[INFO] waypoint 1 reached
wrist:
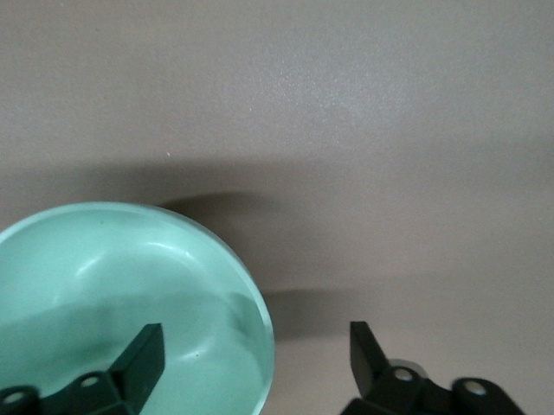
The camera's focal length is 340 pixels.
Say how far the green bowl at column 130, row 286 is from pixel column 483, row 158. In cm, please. 20.6 cm
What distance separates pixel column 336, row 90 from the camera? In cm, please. 17.3 cm
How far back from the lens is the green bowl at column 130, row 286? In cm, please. 18.3 cm
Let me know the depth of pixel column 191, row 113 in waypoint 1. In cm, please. 17.1 cm
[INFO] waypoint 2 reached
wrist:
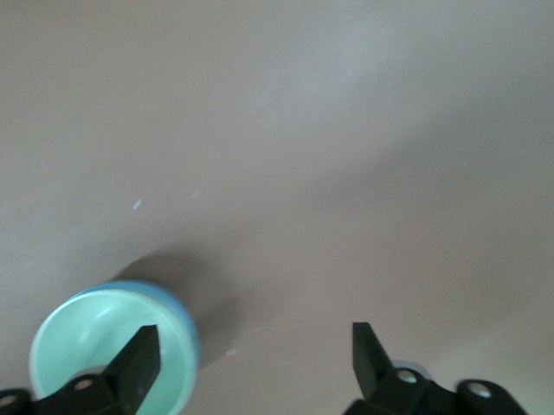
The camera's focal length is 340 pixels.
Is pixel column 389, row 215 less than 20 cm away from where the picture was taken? nope
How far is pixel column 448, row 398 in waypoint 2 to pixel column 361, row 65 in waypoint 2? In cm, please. 30.1 cm
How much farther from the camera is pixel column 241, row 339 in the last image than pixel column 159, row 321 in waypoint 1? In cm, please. 16.2 cm
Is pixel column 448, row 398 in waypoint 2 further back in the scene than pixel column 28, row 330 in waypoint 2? nope
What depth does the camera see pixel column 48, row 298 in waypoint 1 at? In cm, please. 16.8 cm
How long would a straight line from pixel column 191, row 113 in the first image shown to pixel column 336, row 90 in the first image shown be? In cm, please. 7.5 cm
